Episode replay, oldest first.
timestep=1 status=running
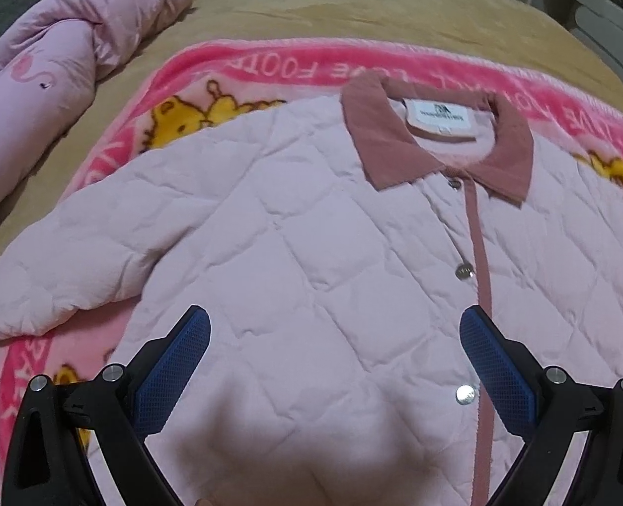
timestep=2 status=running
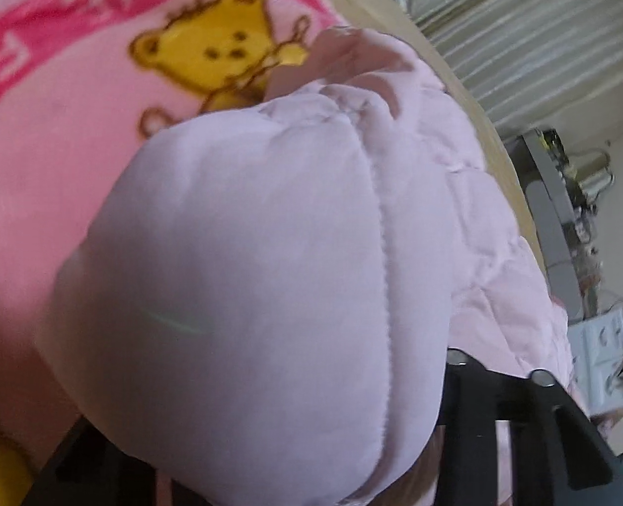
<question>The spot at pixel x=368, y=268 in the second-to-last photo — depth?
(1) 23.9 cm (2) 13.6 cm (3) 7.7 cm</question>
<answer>(1) 23.9 cm</answer>
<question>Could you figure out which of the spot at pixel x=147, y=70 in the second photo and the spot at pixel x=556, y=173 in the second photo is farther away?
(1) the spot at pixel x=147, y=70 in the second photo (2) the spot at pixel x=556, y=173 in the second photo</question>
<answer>(2) the spot at pixel x=556, y=173 in the second photo</answer>
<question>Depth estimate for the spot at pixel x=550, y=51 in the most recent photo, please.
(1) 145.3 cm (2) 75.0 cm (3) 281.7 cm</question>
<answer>(1) 145.3 cm</answer>
